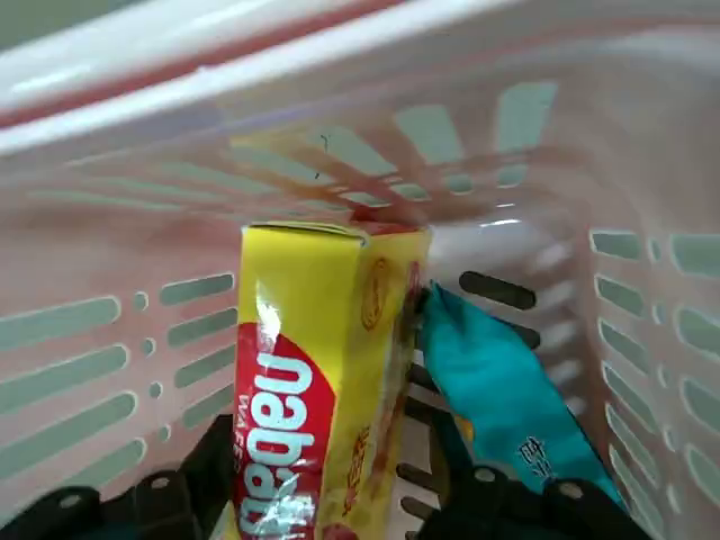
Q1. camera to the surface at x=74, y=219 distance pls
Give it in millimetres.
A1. 119 mm

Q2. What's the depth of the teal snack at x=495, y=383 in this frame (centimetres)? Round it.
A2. 15 cm

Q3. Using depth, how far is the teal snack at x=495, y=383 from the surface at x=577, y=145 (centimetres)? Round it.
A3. 9 cm

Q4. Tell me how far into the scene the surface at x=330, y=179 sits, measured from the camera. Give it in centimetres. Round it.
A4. 12 cm

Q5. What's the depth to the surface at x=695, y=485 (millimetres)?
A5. 104 mm

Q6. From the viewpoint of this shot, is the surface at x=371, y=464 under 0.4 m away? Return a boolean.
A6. true

